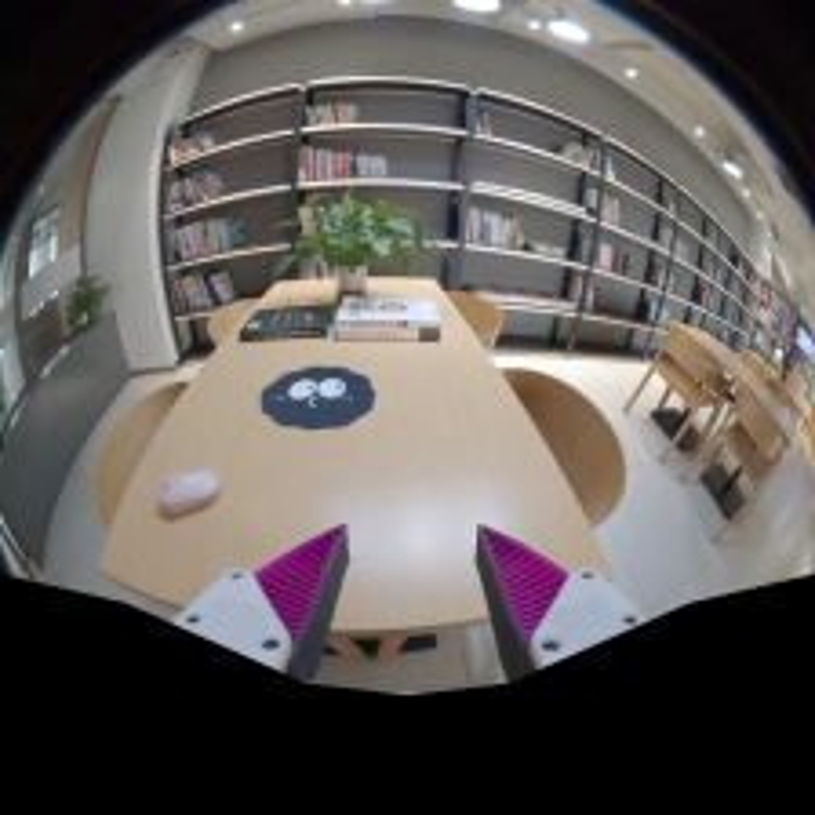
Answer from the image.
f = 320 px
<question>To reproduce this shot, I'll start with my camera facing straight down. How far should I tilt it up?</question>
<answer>53°</answer>
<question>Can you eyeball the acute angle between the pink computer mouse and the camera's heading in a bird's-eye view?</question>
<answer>51°</answer>
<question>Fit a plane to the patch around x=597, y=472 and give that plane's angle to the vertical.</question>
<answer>21°</answer>
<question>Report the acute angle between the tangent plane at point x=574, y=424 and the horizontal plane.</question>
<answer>69°</answer>
